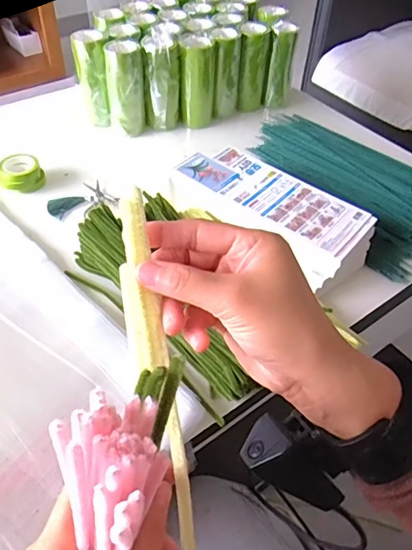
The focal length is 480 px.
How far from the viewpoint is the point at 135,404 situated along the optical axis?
208mm

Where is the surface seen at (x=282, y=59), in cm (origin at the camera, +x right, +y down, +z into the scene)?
(14.9, -41.9, 93.4)

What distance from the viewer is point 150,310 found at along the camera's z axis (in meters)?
0.254

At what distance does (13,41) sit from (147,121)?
179.8 cm

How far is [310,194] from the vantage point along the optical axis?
697 mm

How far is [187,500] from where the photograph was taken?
0.264 meters

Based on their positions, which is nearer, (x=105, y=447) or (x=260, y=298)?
(x=105, y=447)

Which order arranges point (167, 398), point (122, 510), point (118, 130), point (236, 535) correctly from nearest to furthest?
point (122, 510)
point (167, 398)
point (236, 535)
point (118, 130)

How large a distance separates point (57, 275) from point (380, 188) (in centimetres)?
52.1

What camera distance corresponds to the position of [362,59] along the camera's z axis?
1661 millimetres

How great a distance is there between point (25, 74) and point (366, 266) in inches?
81.31

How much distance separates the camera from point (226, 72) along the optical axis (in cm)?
89.8

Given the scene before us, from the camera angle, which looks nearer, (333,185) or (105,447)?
(105,447)

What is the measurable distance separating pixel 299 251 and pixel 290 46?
0.499m

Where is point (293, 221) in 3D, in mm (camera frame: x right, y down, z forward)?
(119, -73, 654)

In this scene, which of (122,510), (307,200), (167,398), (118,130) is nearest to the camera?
(122,510)

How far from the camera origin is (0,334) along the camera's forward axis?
56.0cm

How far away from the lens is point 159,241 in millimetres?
266

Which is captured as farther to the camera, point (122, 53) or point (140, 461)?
point (122, 53)

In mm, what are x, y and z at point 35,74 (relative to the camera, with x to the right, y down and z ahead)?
(-784, -920, 2219)

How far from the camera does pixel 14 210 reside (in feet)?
2.413

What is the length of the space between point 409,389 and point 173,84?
733 mm

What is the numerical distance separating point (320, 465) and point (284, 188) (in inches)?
19.40
